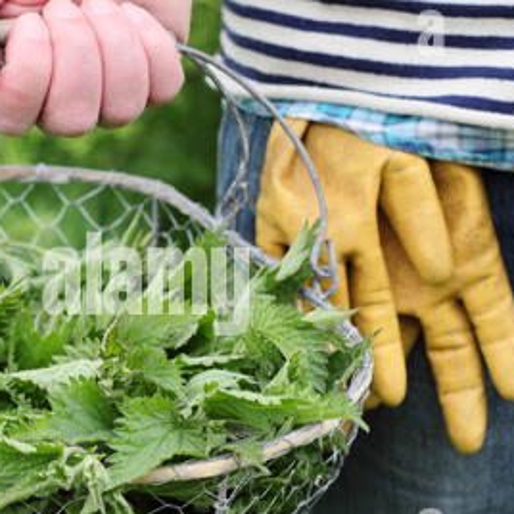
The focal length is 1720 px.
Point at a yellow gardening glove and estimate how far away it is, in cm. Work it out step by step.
Pixel: (461, 311)
Edge pixels: (442, 162), (480, 445)
Size in the image = √((480 - 442)² + (445 - 162)²) = 286 px
Actual size ≈ 13.3 cm
Distance = focal length · actual size / size in the image = 1720 · 13.3 / 286 = 80.0 cm
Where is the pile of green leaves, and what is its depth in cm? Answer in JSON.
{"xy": [102, 409], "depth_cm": 68.4}
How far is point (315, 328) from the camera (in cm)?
71.9
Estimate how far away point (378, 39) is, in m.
0.764
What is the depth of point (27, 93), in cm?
67.3
